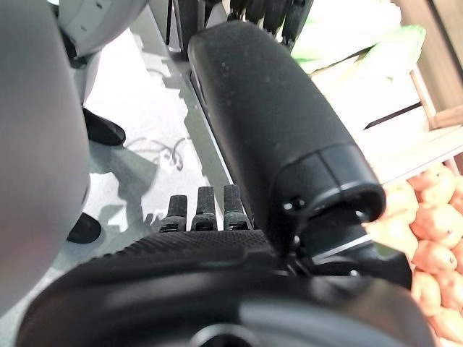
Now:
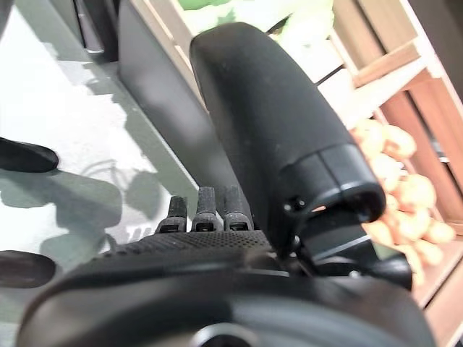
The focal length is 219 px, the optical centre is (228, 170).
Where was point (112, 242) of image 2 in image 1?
[151, 222]
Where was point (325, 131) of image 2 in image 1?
on the gripper
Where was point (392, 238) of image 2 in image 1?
[437, 297]
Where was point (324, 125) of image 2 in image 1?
on the gripper
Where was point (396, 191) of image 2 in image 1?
[453, 248]
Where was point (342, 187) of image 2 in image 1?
on the gripper
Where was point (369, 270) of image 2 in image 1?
on the gripper
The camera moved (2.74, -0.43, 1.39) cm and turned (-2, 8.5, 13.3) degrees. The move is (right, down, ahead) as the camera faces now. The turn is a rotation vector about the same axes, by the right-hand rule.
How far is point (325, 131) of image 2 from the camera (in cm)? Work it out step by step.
Same point in image 1: it moves with the camera, so can't triangulate
Depth ~ 5.8 cm
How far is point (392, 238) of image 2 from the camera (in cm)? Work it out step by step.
Same point in image 1: (437, 297)
Lens distortion: small
Corrected for the turn = (437, 297) rotated by (2, -8.5, -13.3) degrees = (399, 232)
Disparity in x = 399 - 392 = 7 px, too small to triangulate
Depth ~ 36.1 cm
